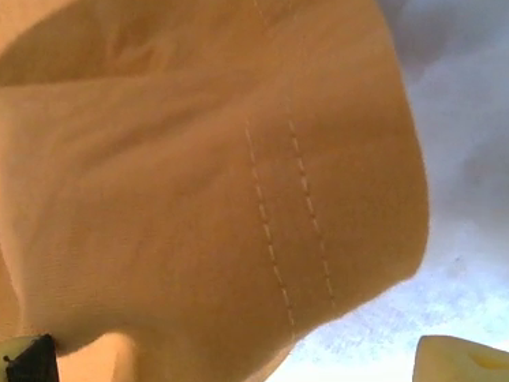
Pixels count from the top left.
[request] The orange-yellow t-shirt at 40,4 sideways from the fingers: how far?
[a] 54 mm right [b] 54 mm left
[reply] b
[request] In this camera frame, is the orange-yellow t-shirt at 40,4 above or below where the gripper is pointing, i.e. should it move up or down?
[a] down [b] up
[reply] b
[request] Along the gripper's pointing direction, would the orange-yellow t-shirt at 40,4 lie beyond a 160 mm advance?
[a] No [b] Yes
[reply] a
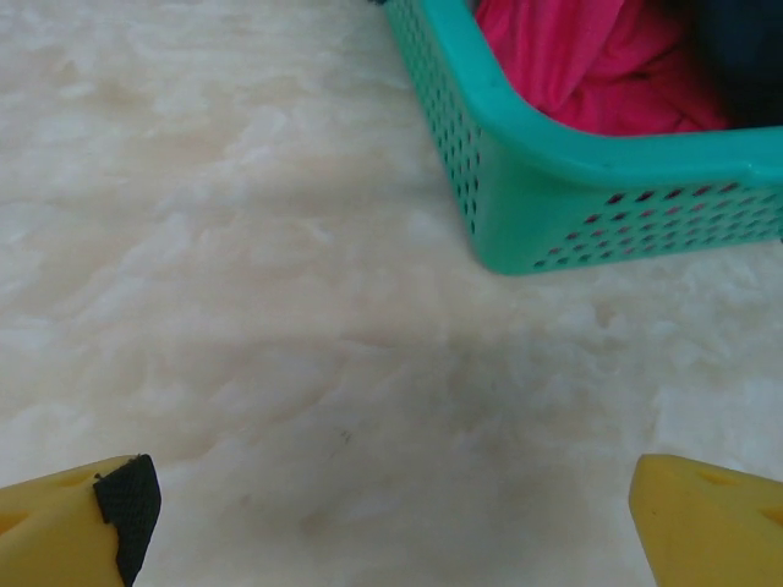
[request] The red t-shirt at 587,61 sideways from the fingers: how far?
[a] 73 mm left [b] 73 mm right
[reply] b
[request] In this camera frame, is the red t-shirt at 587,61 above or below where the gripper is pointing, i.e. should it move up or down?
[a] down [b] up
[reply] b
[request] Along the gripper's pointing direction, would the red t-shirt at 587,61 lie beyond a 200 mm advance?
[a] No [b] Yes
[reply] a
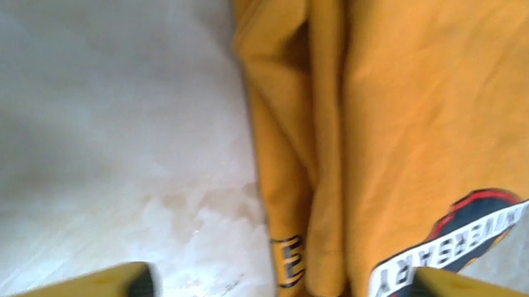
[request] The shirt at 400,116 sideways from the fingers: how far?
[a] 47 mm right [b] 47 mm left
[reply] a
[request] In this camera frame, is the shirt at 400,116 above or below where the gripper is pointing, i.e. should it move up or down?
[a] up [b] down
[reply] a
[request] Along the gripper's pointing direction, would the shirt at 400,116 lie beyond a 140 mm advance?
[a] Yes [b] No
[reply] b
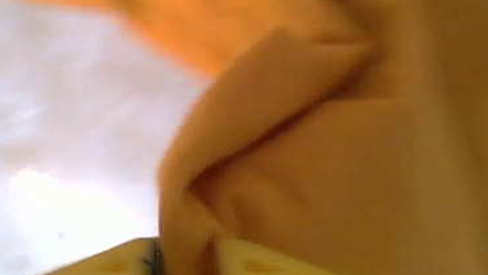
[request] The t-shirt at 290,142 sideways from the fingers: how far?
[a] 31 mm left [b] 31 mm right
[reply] b
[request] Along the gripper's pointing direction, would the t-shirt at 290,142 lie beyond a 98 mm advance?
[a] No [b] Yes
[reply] a
